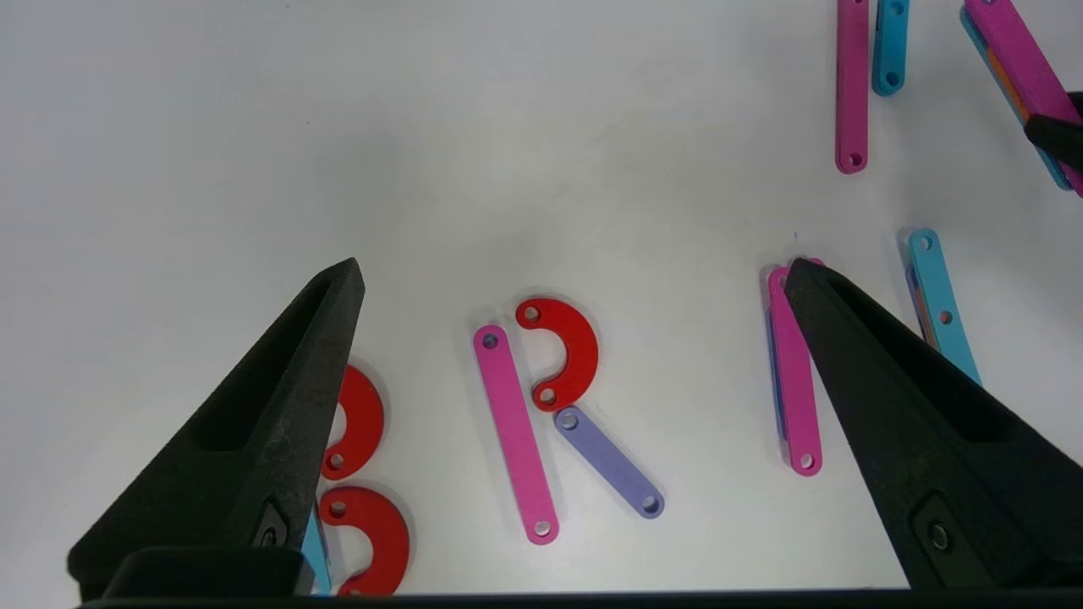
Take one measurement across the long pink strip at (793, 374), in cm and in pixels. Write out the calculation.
Real span ≈ 13.1 cm
Edge pixels: (780, 267), (807, 475)
Apparent span = √((807 - 780)² + (475 - 267)²) = 210 px
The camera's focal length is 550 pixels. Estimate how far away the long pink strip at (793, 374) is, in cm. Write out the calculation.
Distance from the camera = focal length · real span / apparent span = 550 · 13.1 / 210 = 34.3 cm
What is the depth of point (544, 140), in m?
0.345
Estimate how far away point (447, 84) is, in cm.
34.2
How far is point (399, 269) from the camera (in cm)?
33.1
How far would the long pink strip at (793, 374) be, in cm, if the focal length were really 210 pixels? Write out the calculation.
Distance from the camera = focal length · real span / apparent span = 210 · 13.1 / 210 = 13.1 cm
